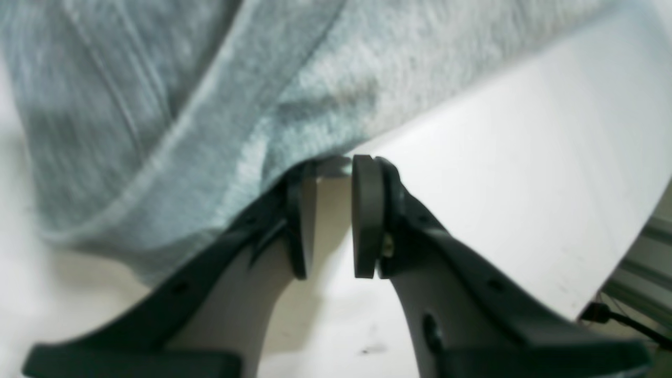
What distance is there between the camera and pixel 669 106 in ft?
0.475

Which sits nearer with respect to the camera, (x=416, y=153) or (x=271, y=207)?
(x=271, y=207)

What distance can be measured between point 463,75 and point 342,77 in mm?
55

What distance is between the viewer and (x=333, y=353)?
143 millimetres

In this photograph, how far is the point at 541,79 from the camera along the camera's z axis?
0.429 feet

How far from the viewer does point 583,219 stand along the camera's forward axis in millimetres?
149

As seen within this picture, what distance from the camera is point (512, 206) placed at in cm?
13.9

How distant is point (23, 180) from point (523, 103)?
0.673ft

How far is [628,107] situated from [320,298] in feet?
0.592

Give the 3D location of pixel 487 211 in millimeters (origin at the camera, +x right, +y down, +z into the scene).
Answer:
(71, 9, 137)

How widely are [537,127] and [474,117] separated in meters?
0.033

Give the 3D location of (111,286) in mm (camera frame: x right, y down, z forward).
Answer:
(-92, 38, 113)

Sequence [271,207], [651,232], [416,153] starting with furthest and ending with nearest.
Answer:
[651,232], [416,153], [271,207]

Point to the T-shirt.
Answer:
(210, 95)

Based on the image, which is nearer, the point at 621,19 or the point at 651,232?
the point at 621,19

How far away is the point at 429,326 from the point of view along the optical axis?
0.251 ft

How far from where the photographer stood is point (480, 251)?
0.141 meters

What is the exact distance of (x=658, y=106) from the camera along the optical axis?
144 mm
